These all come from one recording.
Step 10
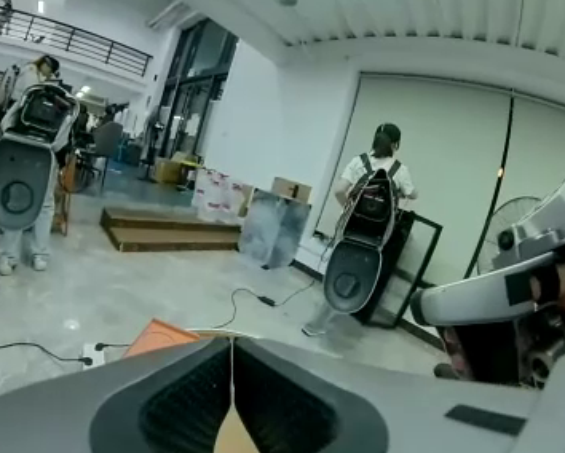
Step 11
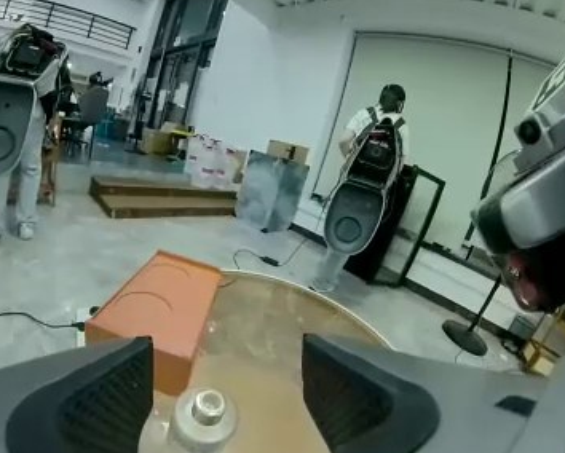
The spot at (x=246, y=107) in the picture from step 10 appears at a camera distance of 3.65 m.
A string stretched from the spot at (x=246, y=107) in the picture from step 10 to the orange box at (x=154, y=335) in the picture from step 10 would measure 3.86 m.
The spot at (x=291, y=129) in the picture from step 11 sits 2.95 m from the camera.
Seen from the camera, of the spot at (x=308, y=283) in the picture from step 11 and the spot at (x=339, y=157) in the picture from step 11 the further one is the spot at (x=339, y=157) in the picture from step 11.
